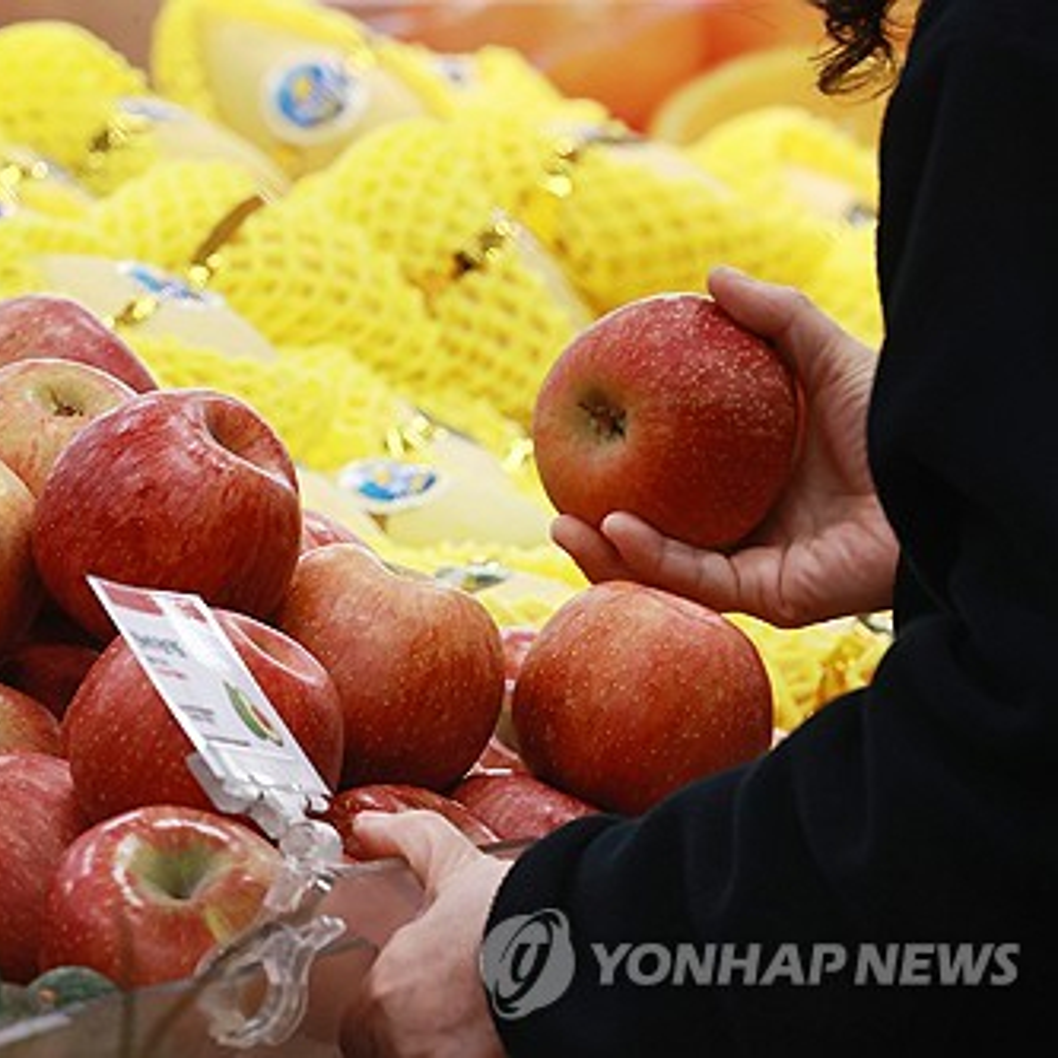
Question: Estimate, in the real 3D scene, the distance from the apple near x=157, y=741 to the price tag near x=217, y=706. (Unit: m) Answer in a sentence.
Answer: The estimated distance from the price tag near x=217, y=706 to the apple near x=157, y=741 is 0.051 m.

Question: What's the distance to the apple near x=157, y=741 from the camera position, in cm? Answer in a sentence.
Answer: The z-distance from the camera to the apple near x=157, y=741 is 128.5 cm.

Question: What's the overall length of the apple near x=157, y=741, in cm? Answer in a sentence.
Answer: A ruler laid along the apple near x=157, y=741 would read about 9.2 cm.

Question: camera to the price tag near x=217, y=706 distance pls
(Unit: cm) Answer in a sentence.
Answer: The price tag near x=217, y=706 lies at roughly 124.1 cm from the camera.

